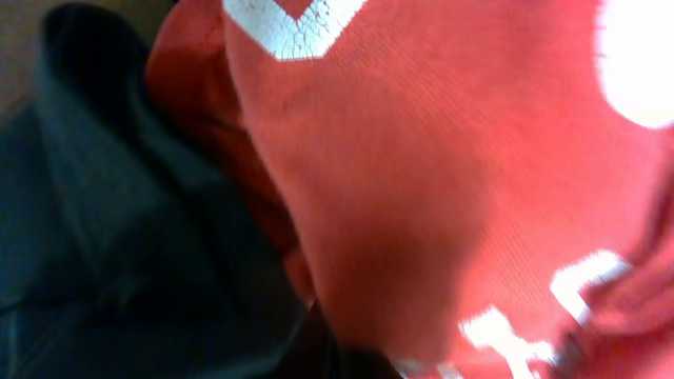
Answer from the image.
camera depth of the point at (438, 152): 6 cm.
farther from lens, the point at (337, 19) or the point at (28, 116): The point at (28, 116).
the point at (355, 110) z-depth: 6 cm.
